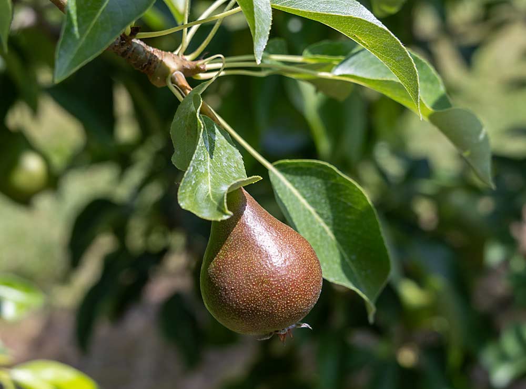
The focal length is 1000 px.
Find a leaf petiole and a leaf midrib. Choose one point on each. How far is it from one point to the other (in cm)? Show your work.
Leaf petiole: at (187, 25), depth ≈ 42.6 cm
Leaf midrib: at (322, 223), depth ≈ 48.3 cm
Gap across the image ≈ 10.6 cm
Depth gap = 48.3 − 42.6 = 5.7 cm
Straight-line distance = √(gap across the image² + depth gap²) = √(10.6² + 5.7²) = 12.0 cm
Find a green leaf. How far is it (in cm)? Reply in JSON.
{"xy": [334, 224], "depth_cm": 48.5}
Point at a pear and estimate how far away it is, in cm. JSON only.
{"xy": [258, 271], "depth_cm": 41.2}
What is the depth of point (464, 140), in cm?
48.5
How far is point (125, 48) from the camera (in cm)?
42.1
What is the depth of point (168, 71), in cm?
43.7
